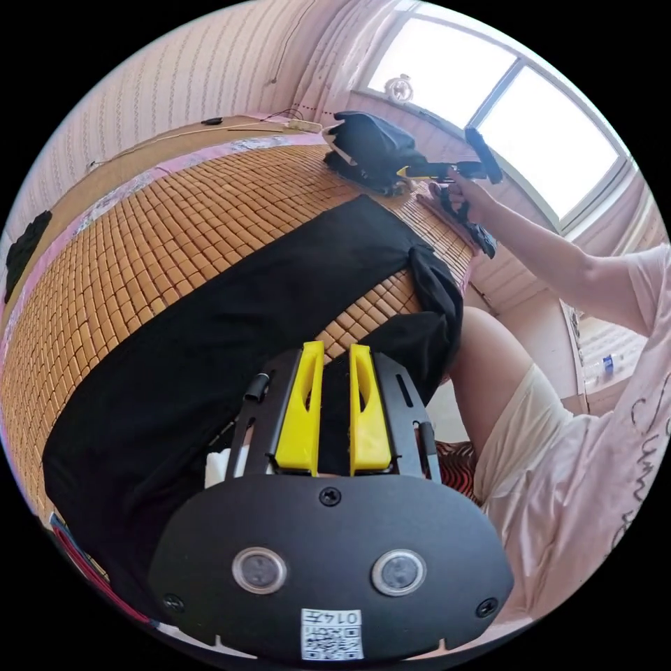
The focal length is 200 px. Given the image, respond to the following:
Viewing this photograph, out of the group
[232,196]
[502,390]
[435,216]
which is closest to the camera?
[502,390]

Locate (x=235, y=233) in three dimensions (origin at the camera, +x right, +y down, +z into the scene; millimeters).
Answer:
(-221, -232, 349)

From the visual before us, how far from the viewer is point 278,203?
1.370 ft

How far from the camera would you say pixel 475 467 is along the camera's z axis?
306 mm

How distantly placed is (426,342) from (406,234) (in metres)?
0.368

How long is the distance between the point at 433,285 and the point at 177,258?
21.03 inches

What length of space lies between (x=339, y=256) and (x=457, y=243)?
546 mm

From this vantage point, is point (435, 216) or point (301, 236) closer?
point (301, 236)

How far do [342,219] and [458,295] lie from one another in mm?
340

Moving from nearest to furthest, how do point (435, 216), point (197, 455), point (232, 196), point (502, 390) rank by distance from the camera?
point (197, 455), point (502, 390), point (232, 196), point (435, 216)

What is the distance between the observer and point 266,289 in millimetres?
312

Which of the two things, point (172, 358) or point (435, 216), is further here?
point (435, 216)

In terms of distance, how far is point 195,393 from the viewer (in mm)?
217

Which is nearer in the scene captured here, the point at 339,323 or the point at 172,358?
the point at 172,358

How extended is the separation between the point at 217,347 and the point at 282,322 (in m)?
0.105

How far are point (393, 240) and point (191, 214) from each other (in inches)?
20.56

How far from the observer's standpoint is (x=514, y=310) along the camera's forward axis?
1.443 metres

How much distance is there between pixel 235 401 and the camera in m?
0.230

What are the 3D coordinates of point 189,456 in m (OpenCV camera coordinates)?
(-0.186, 0.143, 0.178)

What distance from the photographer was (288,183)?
46.8 cm

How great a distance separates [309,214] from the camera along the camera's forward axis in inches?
16.70

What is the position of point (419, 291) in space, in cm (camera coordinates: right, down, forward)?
(17.7, -11.2, 40.0)

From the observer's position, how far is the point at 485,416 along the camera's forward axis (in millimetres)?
329
